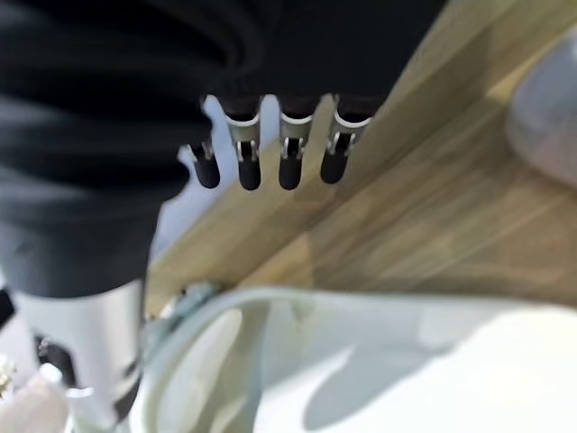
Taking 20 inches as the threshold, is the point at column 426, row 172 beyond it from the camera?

no

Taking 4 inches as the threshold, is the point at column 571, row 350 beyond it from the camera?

yes

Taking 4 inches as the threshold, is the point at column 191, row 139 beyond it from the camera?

no

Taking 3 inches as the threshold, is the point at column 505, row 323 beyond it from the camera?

yes

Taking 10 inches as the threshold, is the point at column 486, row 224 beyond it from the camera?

no

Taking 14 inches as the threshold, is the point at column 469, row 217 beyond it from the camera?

no

